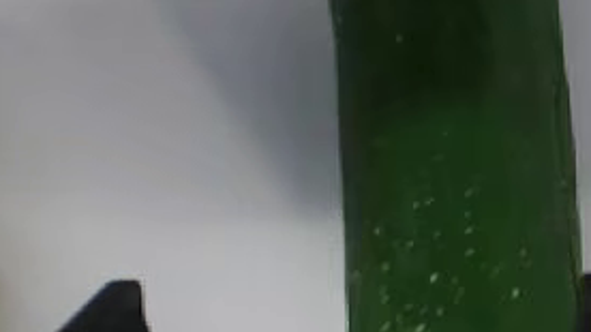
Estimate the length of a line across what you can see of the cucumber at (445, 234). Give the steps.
True size ≈ 4.6 cm
Edges: (345, 239), (578, 229)
Size in the image = √((578 - 345)² + (239 - 229)²) = 233 px
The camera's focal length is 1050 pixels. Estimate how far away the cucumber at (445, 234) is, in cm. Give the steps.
Distance = focal length · true size / size in the image = 1050 · 4.6 / 233 = 20.7 cm
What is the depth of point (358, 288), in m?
0.21
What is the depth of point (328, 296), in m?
0.23
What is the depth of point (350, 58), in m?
0.21
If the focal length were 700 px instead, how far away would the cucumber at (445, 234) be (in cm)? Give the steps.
Distance = focal length · true size / size in the image = 700 · 4.6 / 233 = 13.8 cm
